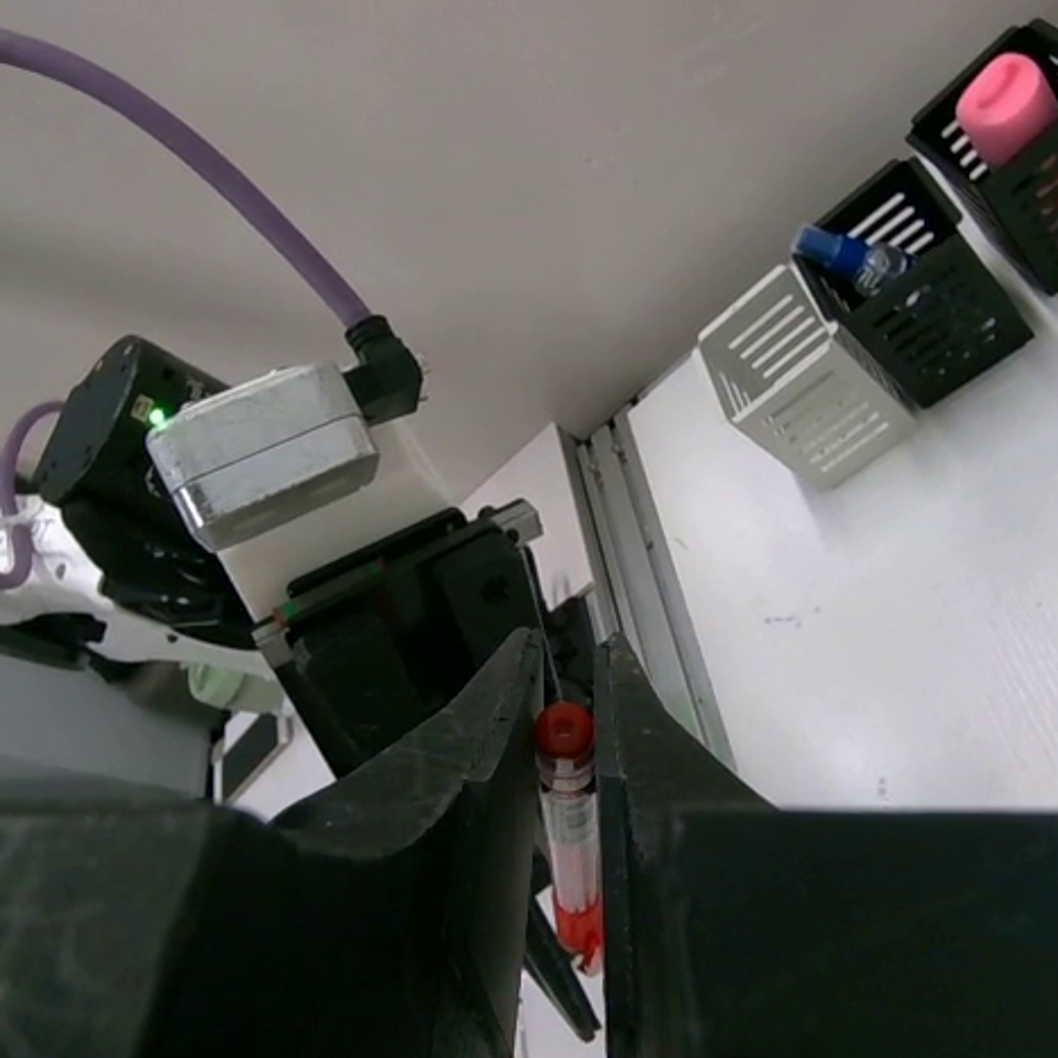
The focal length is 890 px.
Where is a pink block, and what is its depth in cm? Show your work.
Position in the image: (1004, 103)
Endpoints: (974, 74), (1034, 139)
Span in the image = sqrt((1034 - 974)**2 + (139 - 74)**2) = 88 px
Actual span ~ 4.5 cm
Depth = focal length * actual span / span in the image = 890 * 4.5 / 88 = 45.5 cm
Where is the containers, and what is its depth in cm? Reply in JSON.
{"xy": [794, 379], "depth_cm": 49.7}
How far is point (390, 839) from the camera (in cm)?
6.6
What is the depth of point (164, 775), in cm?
269.4
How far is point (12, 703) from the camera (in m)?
2.434
